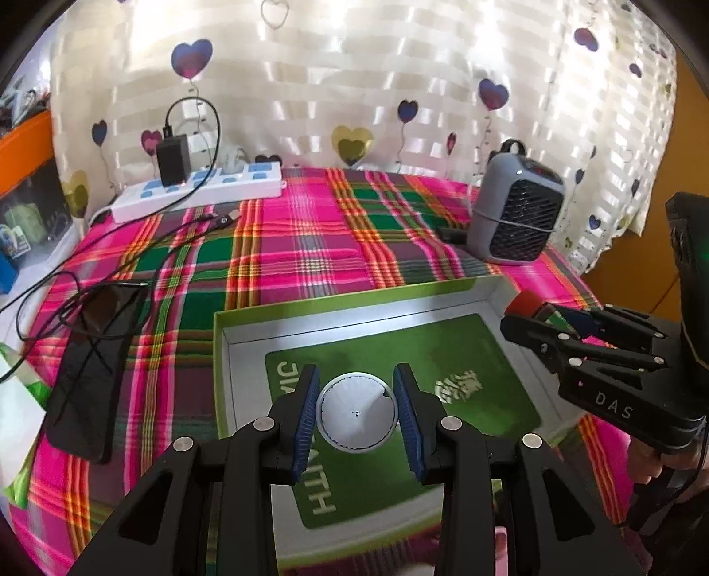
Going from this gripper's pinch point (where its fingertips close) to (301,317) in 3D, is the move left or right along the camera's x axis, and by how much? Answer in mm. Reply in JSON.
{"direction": "left", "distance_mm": 35}

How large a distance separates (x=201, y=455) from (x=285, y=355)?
0.373 feet

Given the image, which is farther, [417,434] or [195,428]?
[195,428]

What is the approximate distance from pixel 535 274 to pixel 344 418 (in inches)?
13.16

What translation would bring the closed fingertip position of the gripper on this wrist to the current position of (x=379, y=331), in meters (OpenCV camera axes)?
(0.019, -0.012, 0.072)

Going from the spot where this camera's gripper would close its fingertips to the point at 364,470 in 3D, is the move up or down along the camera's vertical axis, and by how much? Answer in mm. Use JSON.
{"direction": "down", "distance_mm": 62}

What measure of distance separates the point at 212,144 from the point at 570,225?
3.266ft

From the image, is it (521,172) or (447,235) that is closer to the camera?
(521,172)

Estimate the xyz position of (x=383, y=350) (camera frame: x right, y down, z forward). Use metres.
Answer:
(0.022, 0.035, 0.193)

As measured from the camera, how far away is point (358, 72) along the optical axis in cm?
30.1

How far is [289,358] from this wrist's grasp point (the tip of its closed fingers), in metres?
0.064

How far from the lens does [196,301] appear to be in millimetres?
197

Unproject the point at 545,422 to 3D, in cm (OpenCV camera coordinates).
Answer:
(15.3, 9.8, 16.3)

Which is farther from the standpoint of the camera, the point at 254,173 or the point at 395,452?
the point at 254,173

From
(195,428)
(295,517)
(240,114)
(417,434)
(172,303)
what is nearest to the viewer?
(417,434)

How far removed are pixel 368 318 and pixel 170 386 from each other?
0.496 ft

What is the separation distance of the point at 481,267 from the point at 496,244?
0.032 metres

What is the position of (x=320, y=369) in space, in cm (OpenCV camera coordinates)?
(-2.2, 4.5, 17.6)

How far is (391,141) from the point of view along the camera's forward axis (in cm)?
40.6

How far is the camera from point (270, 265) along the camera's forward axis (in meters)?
0.236

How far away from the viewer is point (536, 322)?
0.133m

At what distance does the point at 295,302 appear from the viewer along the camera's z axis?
0.551 feet

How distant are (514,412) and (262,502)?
0.189 m

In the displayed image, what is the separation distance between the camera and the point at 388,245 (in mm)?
285

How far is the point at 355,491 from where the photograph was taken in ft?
0.410

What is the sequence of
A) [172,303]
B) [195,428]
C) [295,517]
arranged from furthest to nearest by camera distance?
[172,303] > [195,428] > [295,517]

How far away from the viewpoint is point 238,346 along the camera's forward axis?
0.177 metres
